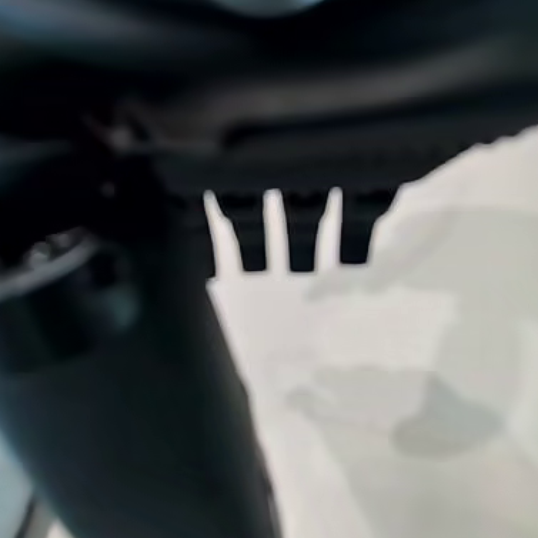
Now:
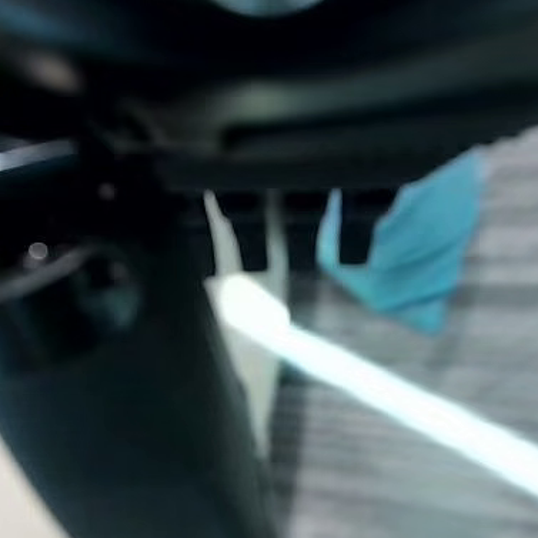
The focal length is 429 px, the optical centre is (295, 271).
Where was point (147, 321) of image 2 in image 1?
on the gripper
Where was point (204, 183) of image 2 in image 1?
on the gripper
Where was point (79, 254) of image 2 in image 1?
on the gripper
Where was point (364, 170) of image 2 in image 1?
on the gripper
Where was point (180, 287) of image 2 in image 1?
on the gripper
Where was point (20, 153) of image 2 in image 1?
moved
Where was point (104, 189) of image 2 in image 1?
on the gripper
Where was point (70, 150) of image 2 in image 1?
on the gripper
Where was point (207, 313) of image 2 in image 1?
on the gripper
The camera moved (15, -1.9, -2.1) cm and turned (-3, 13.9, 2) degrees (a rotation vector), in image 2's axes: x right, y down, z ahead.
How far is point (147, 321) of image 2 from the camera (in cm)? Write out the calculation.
Match in image 1: it moves with the camera, so can't triangulate
Estimated depth ≈ 6.3 cm
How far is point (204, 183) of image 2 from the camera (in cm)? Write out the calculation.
Match in image 1: it moves with the camera, so can't triangulate
Estimated depth ≈ 7.1 cm
